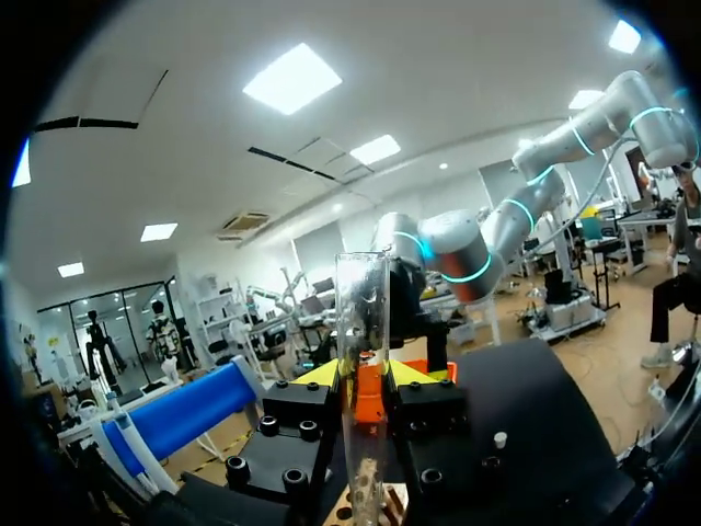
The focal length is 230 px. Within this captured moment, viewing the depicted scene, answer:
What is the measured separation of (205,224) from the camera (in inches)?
126.36

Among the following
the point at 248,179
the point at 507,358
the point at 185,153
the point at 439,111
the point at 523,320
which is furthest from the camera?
the point at 248,179

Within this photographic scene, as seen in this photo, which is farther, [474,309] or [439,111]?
[474,309]

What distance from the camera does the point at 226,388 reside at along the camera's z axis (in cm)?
27.8

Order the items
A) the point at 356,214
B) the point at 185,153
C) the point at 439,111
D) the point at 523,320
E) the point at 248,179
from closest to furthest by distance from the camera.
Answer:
the point at 185,153, the point at 523,320, the point at 439,111, the point at 248,179, the point at 356,214

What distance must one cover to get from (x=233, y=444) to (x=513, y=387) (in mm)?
2139

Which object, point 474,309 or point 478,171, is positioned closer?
point 474,309

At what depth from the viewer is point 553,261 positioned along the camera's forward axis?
3.09m

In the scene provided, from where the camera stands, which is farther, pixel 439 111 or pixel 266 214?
pixel 266 214

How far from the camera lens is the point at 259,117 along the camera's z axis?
1562 millimetres

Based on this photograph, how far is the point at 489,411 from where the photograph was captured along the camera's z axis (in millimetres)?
363

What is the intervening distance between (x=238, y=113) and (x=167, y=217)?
2.04 metres

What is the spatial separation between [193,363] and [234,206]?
3.87 m

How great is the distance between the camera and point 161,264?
12.605 ft

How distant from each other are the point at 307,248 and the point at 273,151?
13.749 feet

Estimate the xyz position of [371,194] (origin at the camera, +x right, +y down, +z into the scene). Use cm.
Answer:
(21.6, -165.6, 463.6)

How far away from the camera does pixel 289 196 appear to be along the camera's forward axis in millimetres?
3605

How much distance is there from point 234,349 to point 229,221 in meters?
2.37

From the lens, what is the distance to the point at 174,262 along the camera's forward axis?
3.70 metres

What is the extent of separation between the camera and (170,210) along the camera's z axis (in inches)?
89.36

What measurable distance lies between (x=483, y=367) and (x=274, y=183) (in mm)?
3249

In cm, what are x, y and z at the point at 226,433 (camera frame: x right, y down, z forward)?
(-130.3, 153.4, 156.3)

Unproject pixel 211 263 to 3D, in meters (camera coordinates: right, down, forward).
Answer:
(-3.264, -0.234, 4.327)
